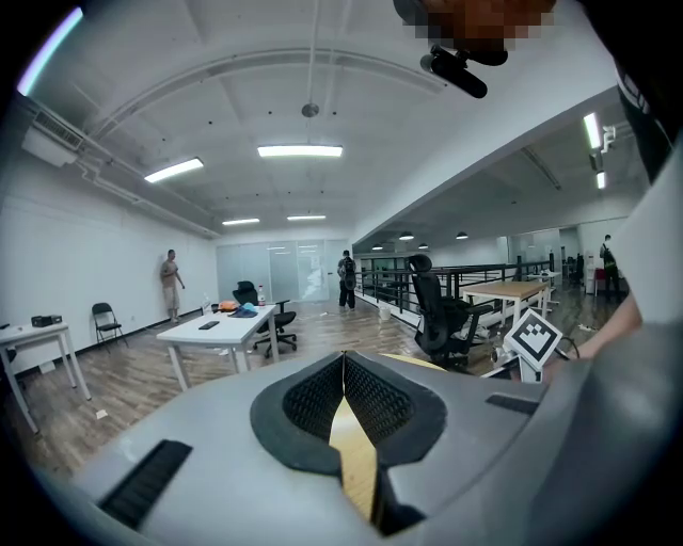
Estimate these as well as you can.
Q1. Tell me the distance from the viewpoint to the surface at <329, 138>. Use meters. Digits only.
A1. 2.63

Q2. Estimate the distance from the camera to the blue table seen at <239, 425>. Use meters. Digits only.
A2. no blue table visible

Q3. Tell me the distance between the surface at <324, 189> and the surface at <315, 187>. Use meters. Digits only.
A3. 0.33

